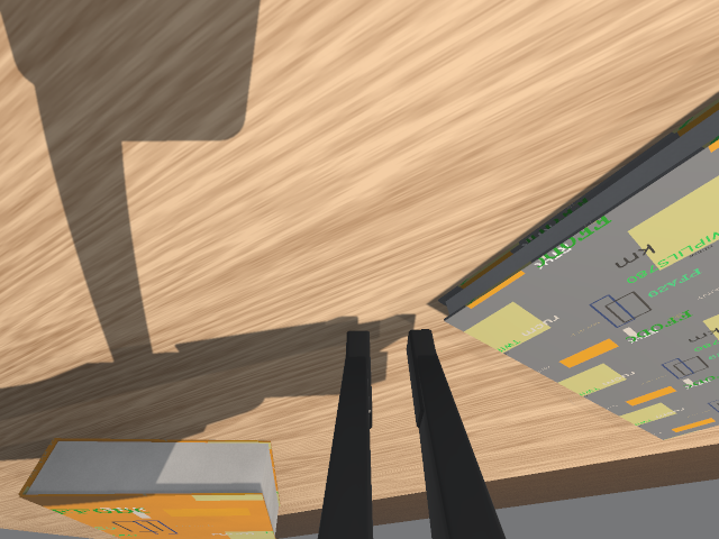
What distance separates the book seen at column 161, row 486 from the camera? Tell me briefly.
18.1 cm, roughly.
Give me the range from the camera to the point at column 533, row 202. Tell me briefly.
Estimated at 8.9 cm.
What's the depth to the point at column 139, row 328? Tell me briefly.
Estimated at 12.1 cm.
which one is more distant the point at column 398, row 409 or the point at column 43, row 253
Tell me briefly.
The point at column 398, row 409 is further.
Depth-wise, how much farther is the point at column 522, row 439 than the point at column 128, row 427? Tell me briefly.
Roughly 3.7 cm farther from the camera.
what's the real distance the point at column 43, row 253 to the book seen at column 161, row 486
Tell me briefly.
About 15.7 cm.
